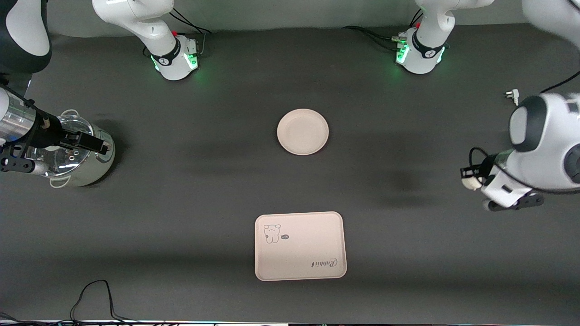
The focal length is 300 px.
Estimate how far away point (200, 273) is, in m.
0.990
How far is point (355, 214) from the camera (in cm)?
103.5
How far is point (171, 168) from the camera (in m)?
1.127
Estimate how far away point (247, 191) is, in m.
1.085
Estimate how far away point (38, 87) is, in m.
1.292
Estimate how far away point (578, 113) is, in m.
0.508
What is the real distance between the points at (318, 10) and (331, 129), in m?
0.534
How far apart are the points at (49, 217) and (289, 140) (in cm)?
92.9
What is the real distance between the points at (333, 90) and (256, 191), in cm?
52.2
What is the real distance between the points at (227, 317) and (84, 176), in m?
0.703
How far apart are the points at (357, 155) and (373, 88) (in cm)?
30.3
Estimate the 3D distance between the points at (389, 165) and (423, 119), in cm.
24.4
